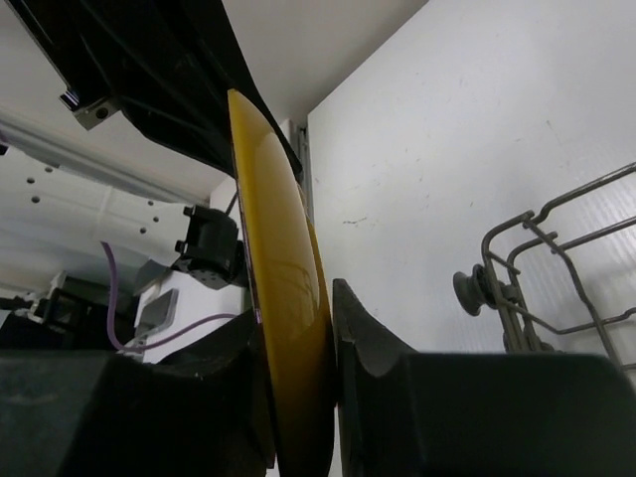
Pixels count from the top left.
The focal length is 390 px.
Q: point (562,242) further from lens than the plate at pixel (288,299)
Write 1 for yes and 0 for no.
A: 1
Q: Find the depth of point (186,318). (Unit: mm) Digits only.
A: 740
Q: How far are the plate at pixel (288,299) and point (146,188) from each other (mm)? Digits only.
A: 802
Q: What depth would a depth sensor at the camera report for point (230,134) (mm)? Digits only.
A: 160
